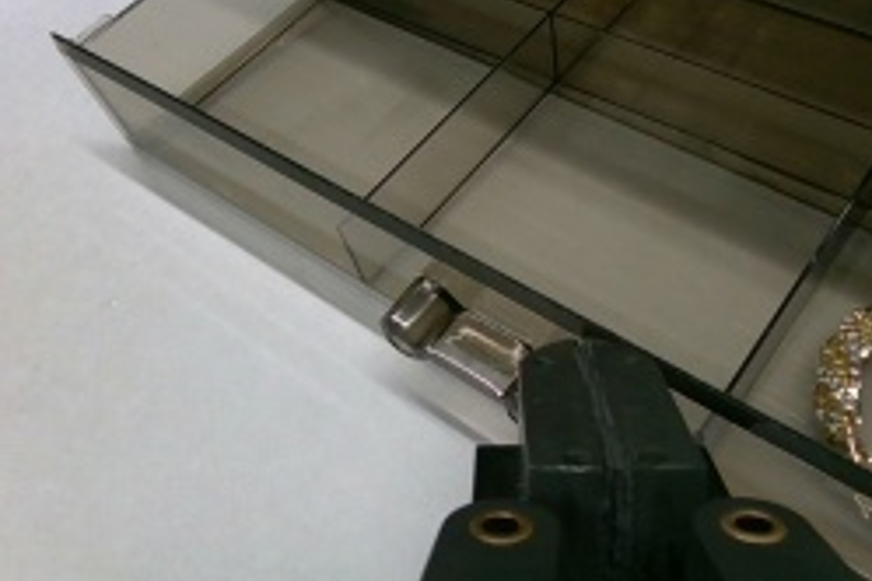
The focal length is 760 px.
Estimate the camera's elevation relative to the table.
About 11.5 cm
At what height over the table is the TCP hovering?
About 1.5 cm
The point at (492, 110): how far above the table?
About 0.0 cm
